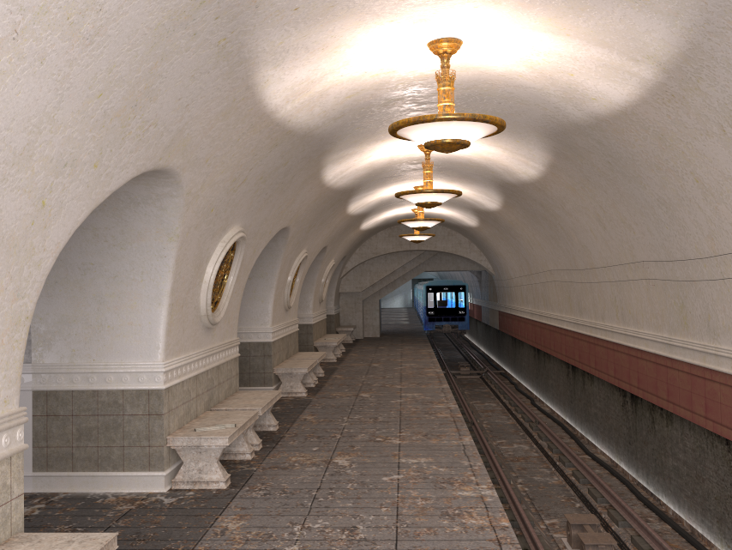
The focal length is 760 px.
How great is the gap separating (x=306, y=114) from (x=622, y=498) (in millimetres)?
6813

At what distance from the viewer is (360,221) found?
19.4 metres

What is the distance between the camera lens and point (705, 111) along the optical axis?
5.95 meters

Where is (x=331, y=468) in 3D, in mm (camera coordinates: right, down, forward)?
(-367, 2043, 8065)

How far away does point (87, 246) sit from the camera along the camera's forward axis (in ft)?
23.1

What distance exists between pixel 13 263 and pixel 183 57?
1.58m

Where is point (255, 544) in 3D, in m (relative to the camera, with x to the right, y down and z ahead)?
(-0.83, 2.02, 5.75)

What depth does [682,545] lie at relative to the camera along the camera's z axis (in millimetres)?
8547

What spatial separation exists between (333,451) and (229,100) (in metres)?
4.63

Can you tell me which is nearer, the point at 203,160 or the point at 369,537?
the point at 369,537

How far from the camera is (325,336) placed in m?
21.3

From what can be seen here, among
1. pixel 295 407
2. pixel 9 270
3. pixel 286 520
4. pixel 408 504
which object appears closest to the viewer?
pixel 9 270

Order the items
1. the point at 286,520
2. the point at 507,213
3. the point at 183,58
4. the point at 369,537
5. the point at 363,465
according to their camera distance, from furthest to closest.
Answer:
the point at 507,213
the point at 363,465
the point at 286,520
the point at 369,537
the point at 183,58

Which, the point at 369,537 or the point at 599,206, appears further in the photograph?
the point at 599,206

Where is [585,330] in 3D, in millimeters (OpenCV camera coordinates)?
(3953, 1004, 13776)

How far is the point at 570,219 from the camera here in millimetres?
12140

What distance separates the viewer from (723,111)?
18.9 feet

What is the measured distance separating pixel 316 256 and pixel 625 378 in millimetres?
9050

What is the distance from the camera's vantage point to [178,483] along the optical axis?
7.36 meters

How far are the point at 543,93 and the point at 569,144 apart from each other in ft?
4.91

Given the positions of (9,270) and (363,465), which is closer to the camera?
(9,270)

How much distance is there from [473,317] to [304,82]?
30187 mm

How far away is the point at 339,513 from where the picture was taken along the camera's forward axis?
649 cm
